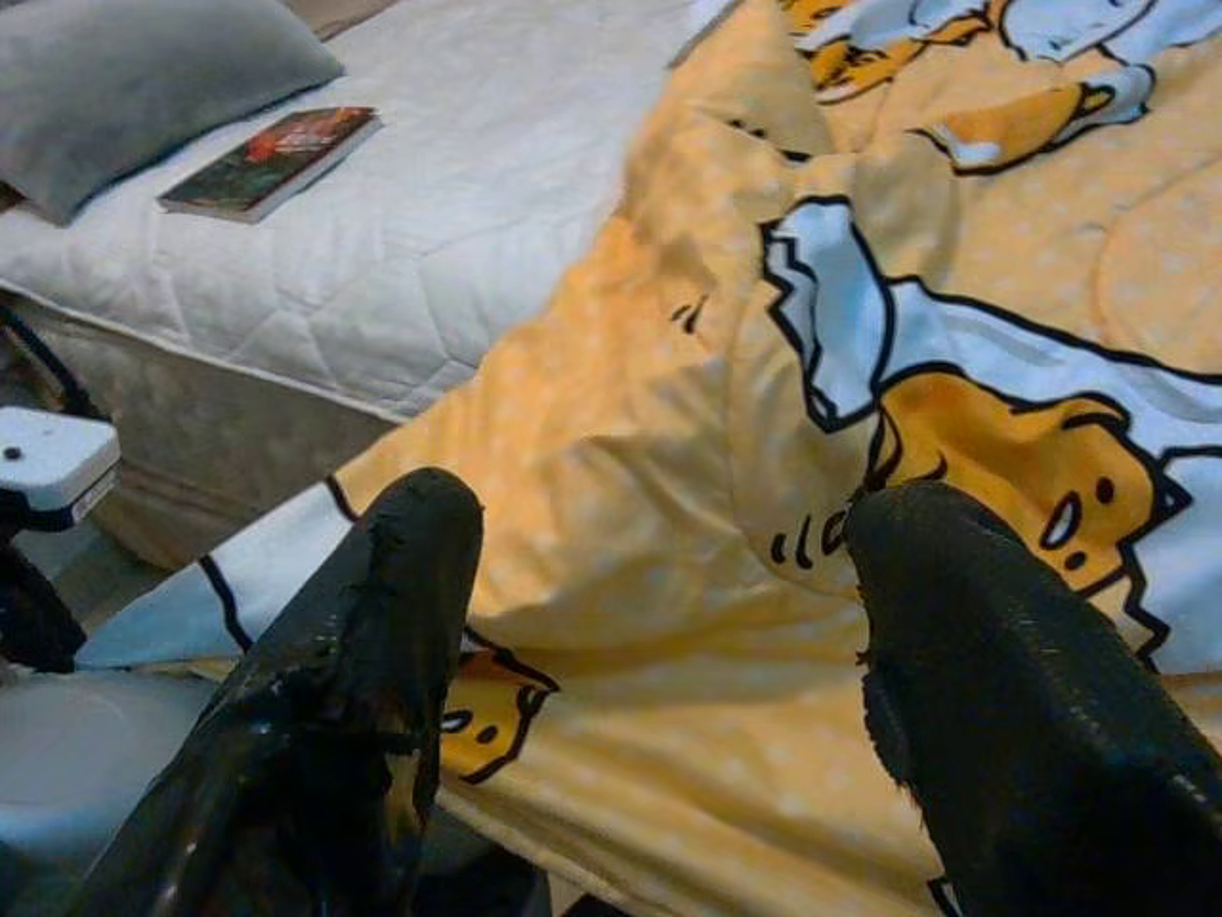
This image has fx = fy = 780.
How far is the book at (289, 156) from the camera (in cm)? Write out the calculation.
Actual size ≈ 20.6 cm
Edges: (200, 213), (367, 108)
Size in pixels = √((367 − 200)² + (213 − 108)²) = 197 px
Depth = focal length × actual size / size in pixels = 780 × 20.6 / 197 = 81.6 cm
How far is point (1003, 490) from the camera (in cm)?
36.8
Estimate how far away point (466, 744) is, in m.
0.353
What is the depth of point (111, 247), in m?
0.807
